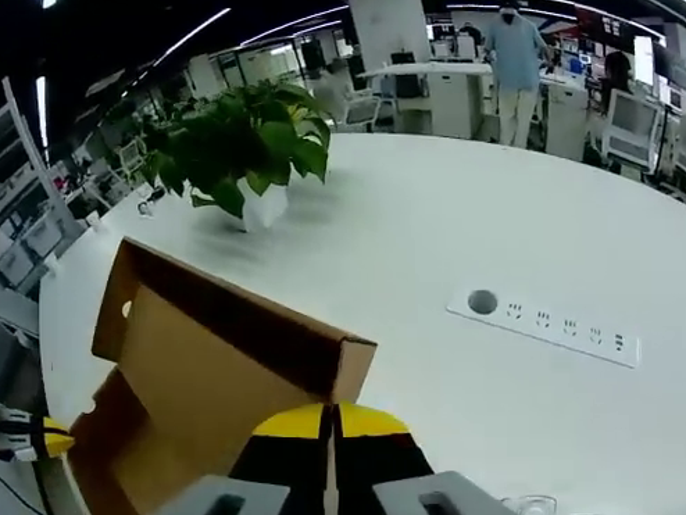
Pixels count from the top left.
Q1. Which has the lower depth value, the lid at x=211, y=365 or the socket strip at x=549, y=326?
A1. The lid.

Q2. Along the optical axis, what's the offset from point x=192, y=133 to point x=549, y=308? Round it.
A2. -8 cm.

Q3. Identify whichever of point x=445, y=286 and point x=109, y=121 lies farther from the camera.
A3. Point x=109, y=121.

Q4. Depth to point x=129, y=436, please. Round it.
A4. 25 cm.

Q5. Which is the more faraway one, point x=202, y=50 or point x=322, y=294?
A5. Point x=202, y=50.

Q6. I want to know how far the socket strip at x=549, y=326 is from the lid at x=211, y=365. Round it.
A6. 37 cm.

